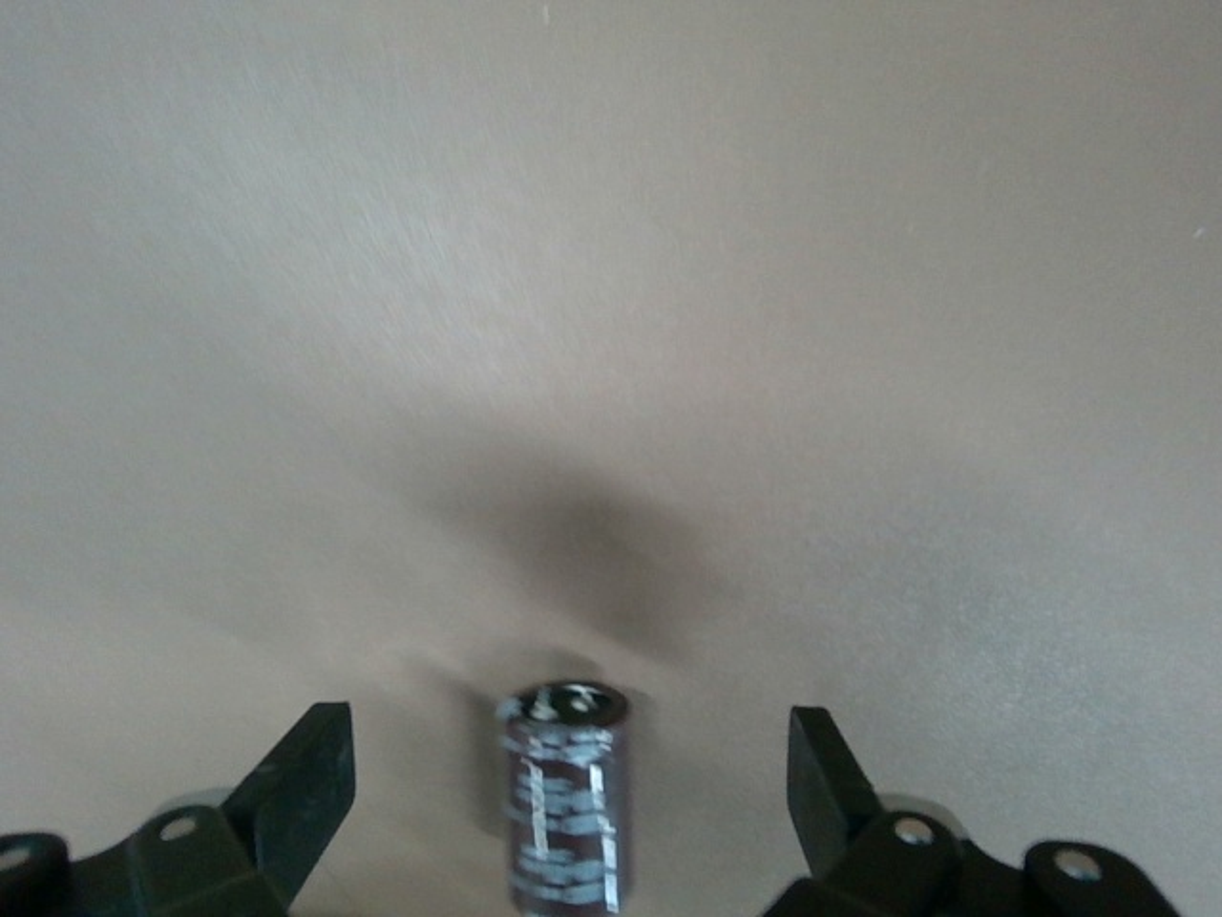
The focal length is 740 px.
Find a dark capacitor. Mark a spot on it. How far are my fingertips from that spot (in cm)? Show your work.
Where the fingertips would meet: pixel (570, 746), depth: about 16.4 cm
Dark capacitor: pixel (566, 793), depth: about 16.0 cm
Forward = object depth - fingertip depth = 16.0 - 16.4 = -0.4 cm
Right of the fingertips: about -0.1 cm
Down from the fingertips: about 0.9 cm
Straight-line distance = sqrt(forward^2 + right^2 + down^2) = sqrt((-0.4)^2 + (-0.1)^2 + 0.9^2) = 1.0 cm
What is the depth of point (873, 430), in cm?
18.1
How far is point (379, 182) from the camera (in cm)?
17.4
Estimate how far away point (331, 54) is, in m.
0.171
